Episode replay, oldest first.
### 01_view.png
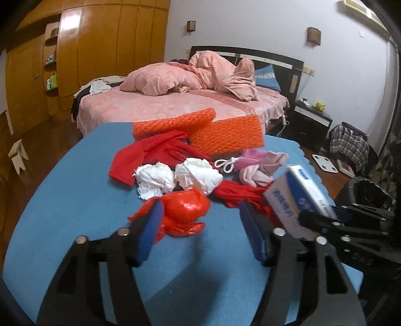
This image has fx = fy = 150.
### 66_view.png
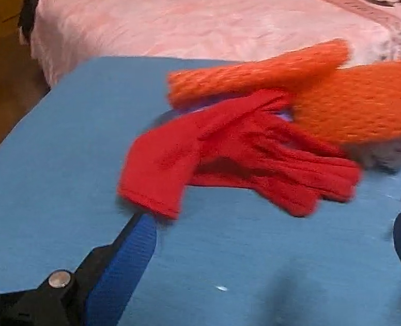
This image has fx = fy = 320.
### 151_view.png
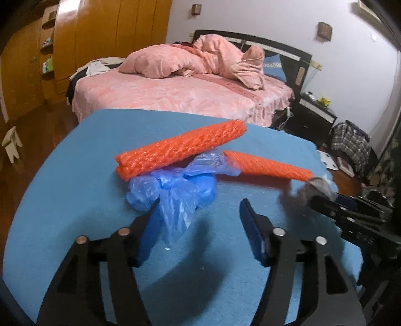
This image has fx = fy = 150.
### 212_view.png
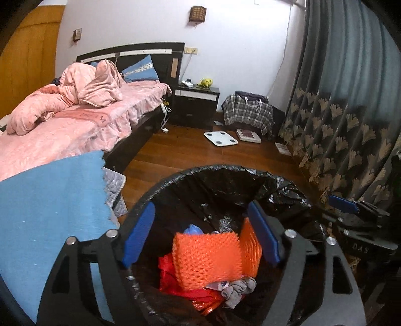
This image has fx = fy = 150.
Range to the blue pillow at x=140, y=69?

149.2 centimetres

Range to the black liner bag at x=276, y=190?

28.7 centimetres

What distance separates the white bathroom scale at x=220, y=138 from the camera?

163.5 centimetres

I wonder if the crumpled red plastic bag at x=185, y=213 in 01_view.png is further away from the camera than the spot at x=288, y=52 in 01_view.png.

no

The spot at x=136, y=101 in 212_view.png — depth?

105.2 centimetres

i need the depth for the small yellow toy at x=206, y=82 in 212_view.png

169.5 centimetres

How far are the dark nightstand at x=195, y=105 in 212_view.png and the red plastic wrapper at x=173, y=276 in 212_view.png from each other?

164.5 centimetres

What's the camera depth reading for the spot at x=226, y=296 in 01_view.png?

10.8 centimetres

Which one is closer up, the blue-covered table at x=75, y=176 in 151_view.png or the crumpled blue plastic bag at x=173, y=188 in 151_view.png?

the crumpled blue plastic bag

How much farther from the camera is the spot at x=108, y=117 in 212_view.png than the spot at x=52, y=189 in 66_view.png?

49.2 centimetres

